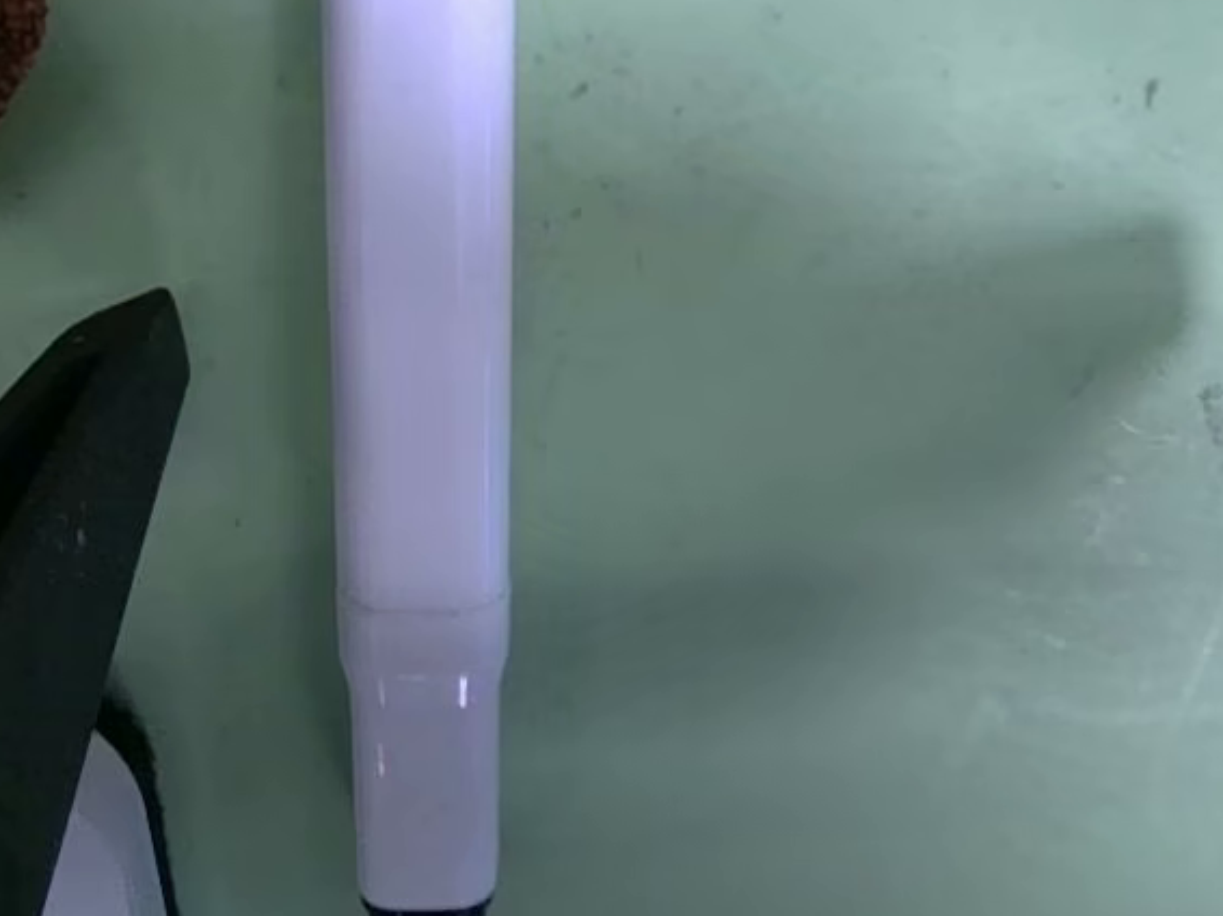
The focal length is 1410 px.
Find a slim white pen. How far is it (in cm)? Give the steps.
Location: (420, 271)
Opposite edges: (329, 283), (511, 283)
Size in the image = 511 - 329 = 182 px
Physical size ≈ 1.5 cm
Depth = focal length · physical size / size in the image = 1410 · 1.5 / 182 = 11.6 cm
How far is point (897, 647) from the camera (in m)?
0.141
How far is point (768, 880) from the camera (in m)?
0.147
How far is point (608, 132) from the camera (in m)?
0.126
